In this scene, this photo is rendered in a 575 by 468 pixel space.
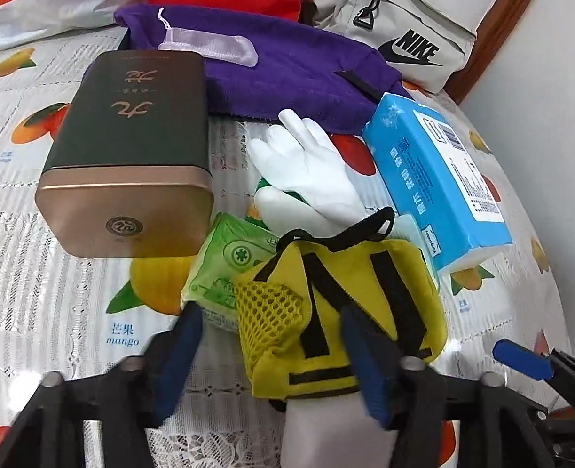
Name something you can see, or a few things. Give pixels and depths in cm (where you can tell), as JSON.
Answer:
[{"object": "blue tissue pack", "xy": [436, 169], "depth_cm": 19.2}, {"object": "purple cloth bag", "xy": [289, 71], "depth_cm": 29.8}, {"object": "yellow mesh pouch", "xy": [336, 321]}, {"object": "grey Nike pouch", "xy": [397, 29], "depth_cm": 35.6}, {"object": "dark green tin", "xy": [134, 146], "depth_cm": 10.5}, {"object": "green tissue pack", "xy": [224, 269], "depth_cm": 13.2}]

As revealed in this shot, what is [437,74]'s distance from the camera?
17.22 inches

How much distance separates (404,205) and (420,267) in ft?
0.33

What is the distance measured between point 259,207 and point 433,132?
6.80 inches

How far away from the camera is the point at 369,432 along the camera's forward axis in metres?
0.09

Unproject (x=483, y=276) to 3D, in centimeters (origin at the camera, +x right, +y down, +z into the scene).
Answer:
(20.0, 4.2, 24.3)

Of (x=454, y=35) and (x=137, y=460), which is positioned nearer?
(x=137, y=460)

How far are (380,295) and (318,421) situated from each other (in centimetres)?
6.6

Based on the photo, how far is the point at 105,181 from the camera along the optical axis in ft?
0.31

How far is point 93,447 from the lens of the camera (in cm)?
8.5

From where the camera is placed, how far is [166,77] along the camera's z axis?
13.4 cm

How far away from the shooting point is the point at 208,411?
118 millimetres

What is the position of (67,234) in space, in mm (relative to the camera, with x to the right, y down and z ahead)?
(-105, 0, 110)

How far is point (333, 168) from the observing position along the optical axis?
19.1 cm

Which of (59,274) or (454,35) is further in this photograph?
(454,35)

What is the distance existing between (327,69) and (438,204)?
24.9 cm

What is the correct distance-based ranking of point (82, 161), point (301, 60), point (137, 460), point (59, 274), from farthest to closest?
point (301, 60) > point (59, 274) > point (82, 161) > point (137, 460)

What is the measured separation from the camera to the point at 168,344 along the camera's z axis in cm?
8.2
